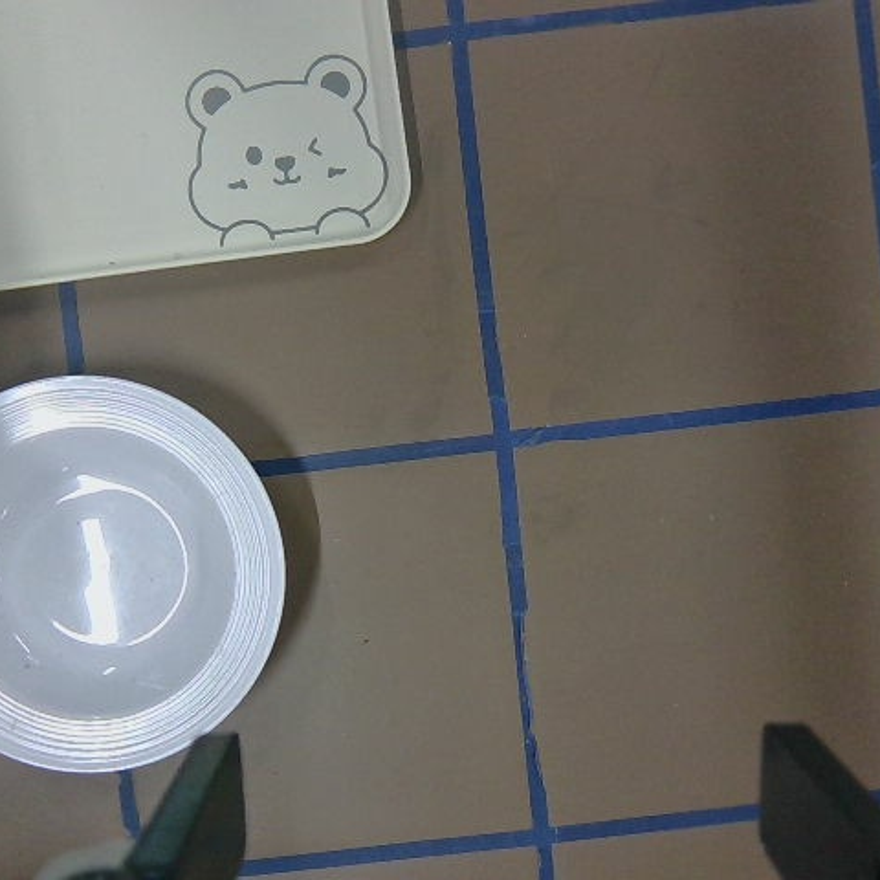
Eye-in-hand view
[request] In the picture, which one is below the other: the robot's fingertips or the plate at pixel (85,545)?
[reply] The robot's fingertips.
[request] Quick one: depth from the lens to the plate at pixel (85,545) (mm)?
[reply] Approx. 499 mm.
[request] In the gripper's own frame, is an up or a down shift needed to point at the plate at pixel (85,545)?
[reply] Down.
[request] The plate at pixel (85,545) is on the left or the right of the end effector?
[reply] Left.
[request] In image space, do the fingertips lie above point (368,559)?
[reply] No.
